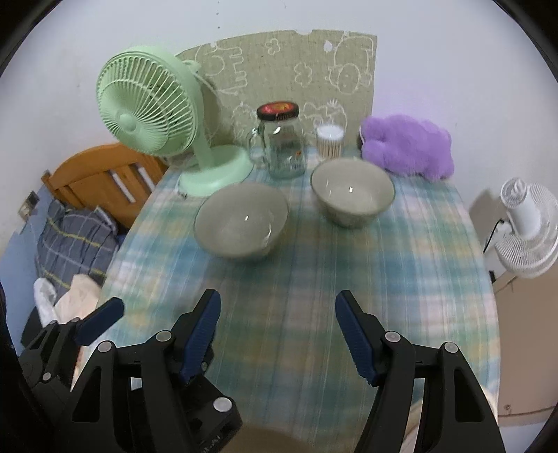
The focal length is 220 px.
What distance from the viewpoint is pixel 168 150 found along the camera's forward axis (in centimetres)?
30.3

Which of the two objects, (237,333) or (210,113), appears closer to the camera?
(237,333)

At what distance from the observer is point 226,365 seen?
22.6cm

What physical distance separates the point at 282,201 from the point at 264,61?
12.02 inches

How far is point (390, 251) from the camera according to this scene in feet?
0.95

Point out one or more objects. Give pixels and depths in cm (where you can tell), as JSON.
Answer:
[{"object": "deeper bowl", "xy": [352, 197], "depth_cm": 33.4}, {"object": "lidded glass jar", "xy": [280, 143]}, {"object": "cotton-swab tub", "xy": [329, 141], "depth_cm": 36.8}, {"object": "purple plush", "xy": [408, 146], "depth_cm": 33.2}, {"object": "wide bowl", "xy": [240, 221], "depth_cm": 32.7}, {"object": "green fan", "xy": [150, 115], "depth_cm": 21.7}]

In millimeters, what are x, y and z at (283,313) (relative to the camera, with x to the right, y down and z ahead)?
(8, 94, 258)

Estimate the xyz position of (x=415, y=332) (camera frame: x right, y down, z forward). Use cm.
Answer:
(17.8, 12.0, 21.6)

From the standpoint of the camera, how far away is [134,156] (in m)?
0.50

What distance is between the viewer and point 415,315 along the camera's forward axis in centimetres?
22.9

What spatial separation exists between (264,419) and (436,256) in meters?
0.33

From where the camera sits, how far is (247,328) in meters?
0.25

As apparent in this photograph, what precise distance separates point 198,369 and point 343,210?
233 millimetres

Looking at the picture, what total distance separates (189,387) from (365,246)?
29.1cm

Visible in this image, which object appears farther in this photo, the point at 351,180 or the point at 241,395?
the point at 351,180

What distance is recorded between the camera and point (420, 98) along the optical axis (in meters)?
0.30

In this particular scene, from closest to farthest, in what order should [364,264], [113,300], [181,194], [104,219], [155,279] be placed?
1. [113,300]
2. [364,264]
3. [155,279]
4. [181,194]
5. [104,219]

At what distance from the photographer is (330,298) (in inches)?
10.33
